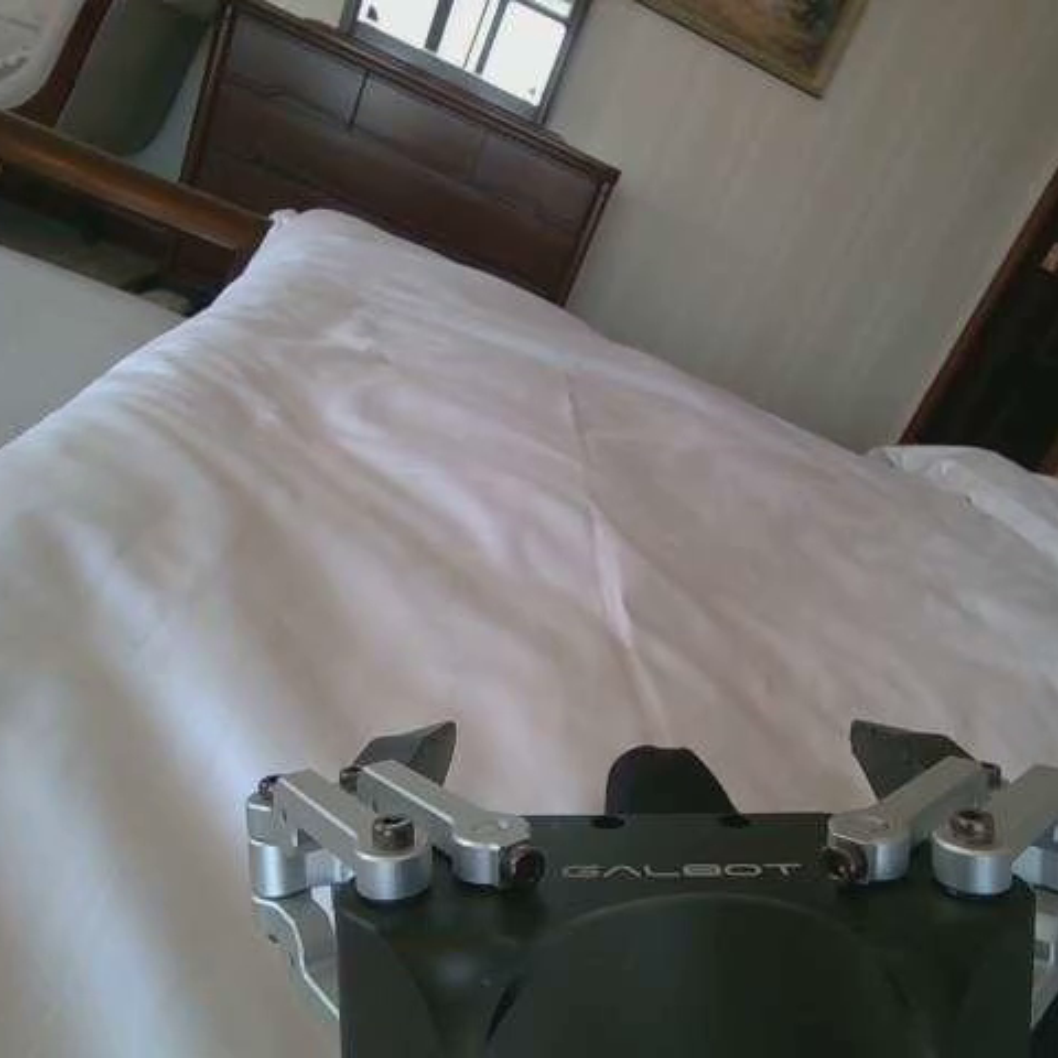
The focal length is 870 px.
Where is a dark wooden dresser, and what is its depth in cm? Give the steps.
Pixel: (311, 120)
Endpoints: (203, 84), (591, 234)
Apparent size = √((591 - 203)² + (234 - 84)²) = 416 px
Physical size ≈ 113.3 cm
Depth = focal length × physical size / apparent size = 870 × 113.3 / 416 = 236.9 cm
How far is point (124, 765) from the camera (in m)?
0.240
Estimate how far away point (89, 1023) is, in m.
0.179
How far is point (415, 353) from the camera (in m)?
0.732
